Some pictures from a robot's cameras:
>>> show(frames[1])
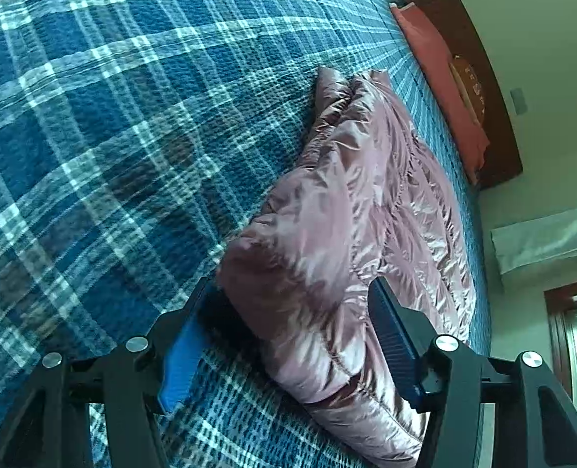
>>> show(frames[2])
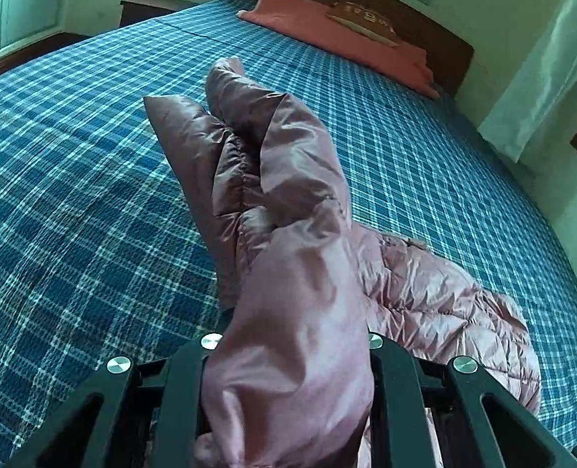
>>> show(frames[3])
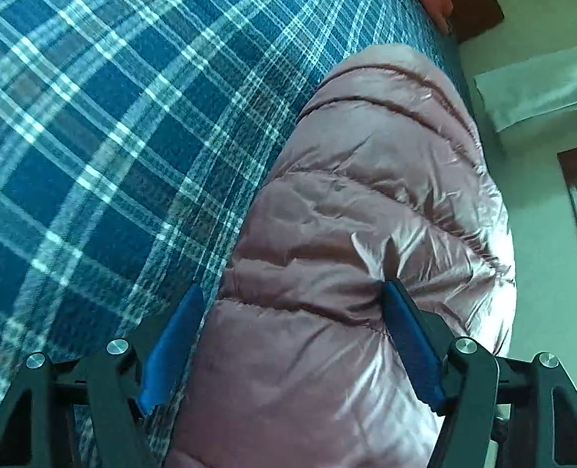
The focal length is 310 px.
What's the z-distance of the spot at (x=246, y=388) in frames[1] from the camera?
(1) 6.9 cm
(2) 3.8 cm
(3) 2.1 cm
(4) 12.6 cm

4

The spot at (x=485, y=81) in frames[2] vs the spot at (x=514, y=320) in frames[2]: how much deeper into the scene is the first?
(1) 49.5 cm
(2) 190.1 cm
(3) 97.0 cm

3

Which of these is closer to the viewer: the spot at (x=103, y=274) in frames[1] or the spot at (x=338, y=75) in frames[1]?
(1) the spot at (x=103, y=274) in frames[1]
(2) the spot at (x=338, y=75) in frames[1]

1

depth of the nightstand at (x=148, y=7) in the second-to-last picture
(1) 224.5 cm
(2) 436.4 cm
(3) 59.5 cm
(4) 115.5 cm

4

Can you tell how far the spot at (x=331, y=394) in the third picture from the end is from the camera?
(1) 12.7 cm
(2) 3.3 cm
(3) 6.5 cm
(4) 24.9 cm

1

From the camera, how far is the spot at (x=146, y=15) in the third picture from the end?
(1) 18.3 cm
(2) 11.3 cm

2

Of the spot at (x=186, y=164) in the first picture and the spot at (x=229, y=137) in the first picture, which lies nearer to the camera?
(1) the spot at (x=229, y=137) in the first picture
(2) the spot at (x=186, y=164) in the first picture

2

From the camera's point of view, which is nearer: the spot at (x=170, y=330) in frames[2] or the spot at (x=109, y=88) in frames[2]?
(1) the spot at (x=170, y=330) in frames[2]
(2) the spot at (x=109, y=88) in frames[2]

1

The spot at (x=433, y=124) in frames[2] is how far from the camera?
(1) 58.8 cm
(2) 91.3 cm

2

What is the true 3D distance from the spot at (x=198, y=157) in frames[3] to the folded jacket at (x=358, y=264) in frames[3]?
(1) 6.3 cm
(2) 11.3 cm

2

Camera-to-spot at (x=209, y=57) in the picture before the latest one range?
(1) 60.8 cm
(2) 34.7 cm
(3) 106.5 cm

1

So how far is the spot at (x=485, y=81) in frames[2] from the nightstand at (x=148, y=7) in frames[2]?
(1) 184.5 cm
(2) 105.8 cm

1

